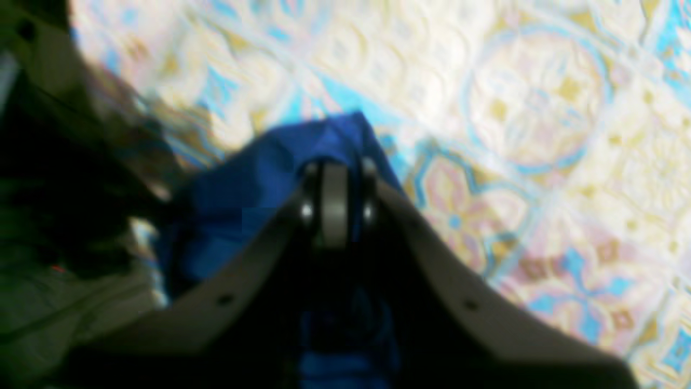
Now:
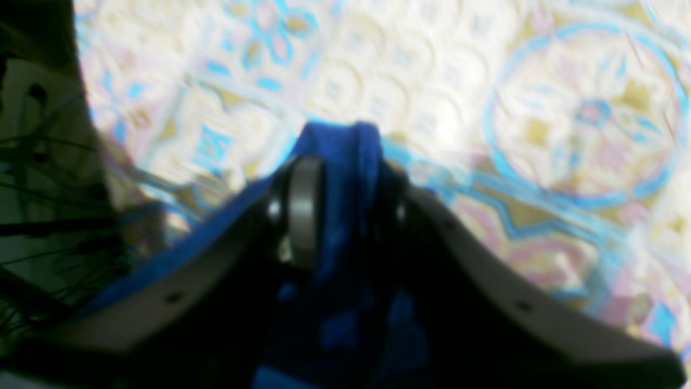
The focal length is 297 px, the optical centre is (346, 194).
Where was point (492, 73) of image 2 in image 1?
[473, 57]
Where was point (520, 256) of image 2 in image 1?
[477, 208]
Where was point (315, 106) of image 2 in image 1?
[323, 64]
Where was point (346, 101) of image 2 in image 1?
[351, 63]
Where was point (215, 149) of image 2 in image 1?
[222, 93]
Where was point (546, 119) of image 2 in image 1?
[505, 100]
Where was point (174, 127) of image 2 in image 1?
[176, 64]
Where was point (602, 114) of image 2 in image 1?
[542, 102]
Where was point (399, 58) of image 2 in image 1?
[401, 32]
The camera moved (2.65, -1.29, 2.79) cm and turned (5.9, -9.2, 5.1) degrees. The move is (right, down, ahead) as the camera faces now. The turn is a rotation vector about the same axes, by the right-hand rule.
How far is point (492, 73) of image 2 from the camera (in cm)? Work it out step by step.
Same point in image 1: (473, 57)
Lens distortion: small
With the camera's turn undone = (473, 57) rotated by (-5.9, 9.2, -5.1) degrees = (514, 70)
Shift in x = 514 − 492 = 22 px
Pixels from centre = 514 − 346 = 168 px
Depth = (focal length × move right − pixels from centre × move ahead) / shift = (297 × 2.65 − 168 × 2.79) / 22 = (787.05 − 468.72) / 22 = 318.33 / 22 = 14.5 cm
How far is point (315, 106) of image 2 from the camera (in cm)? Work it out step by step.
Same point in image 1: (323, 64)
Lens distortion: small
With the camera's turn undone = (323, 64) rotated by (-5.9, 9.2, -5.1) degrees = (361, 100)
Shift in x = 361 − 315 = 46 px
Pixels from centre = 361 − 346 = 15 px
Depth = (focal length × move right − pixels from centre × move ahead) / shift = (297 × 2.65 − 15 × 2.79) / 46 = (787.05 − 41.85) / 46 = 745.2 / 46 = 16.2 cm
